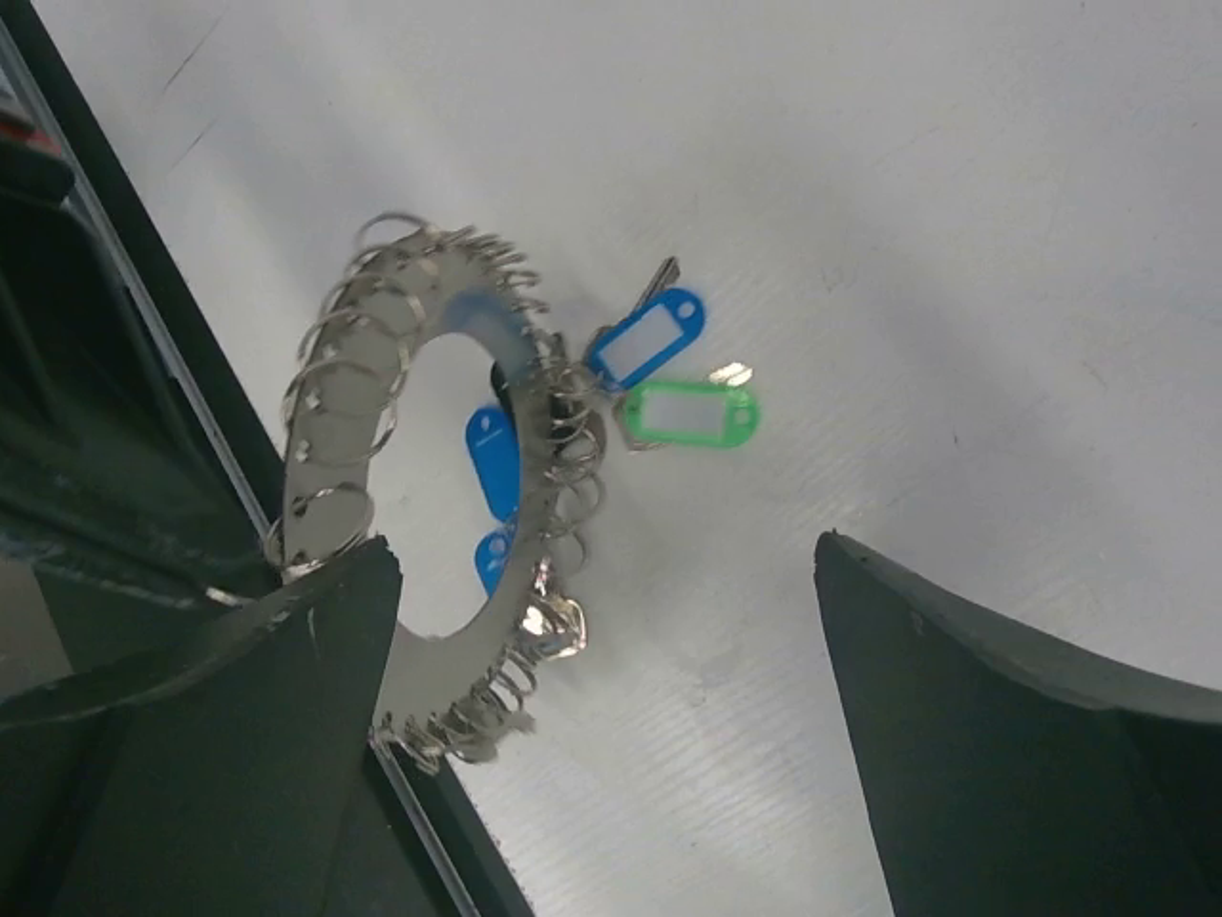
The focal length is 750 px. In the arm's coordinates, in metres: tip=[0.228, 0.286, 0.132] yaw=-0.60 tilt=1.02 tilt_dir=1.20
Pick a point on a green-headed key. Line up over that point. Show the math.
Green-headed key: at (692, 409)
Going straight down, the gripper lands at: (734, 549)
Offset right in the picture ~ -0.014 m
Offset up in the picture ~ 0.050 m
Picture right, in the arm's axes = (cos(yaw), sin(yaw)) = (cos(-0.60), sin(-0.60)) = (0.825, -0.565)
Picture up, in the arm's axes = (-sin(yaw), cos(yaw)) = (0.565, 0.825)
Move = offset right * picture right + offset up * picture up = -0.014 * (0.825, -0.565) + 0.050 * (0.565, 0.825) = (0.017, 0.049) m
Goal = tip + move = (0.228, 0.286) + (0.017, 0.049) = (0.245, 0.335) m
Distance to move = sqrt(0.017**2 + 0.049**2) = 0.052 m
Lined up before the move (within 0.02 m)? 0.052 >= 0.02, so no
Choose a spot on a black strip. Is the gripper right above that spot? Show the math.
Black strip: at (48, 325)
Going straight down, the gripper lands at: (734, 549)
Offset right in the picture ~ -0.084 m
Offset up in the picture ~ 0.041 m
Picture right, in the arm's axes = (cos(yaw), sin(yaw)) = (cos(-0.60), sin(-0.60)) = (0.825, -0.565)
Picture up, in the arm's axes = (-sin(yaw), cos(yaw)) = (0.565, 0.825)
Move = offset right * picture right + offset up * picture up = -0.084 * (0.825, -0.565) + 0.041 * (0.565, 0.825) = (-0.046, 0.081) m
Goal = tip + move = (0.228, 0.286) + (-0.046, 0.081) = (0.182, 0.367) m
Distance to move = sqrt((-0.046)**2 + 0.081**2) = 0.093 m
Lined up (within 0.02 m)? 0.093 >= 0.02, so no
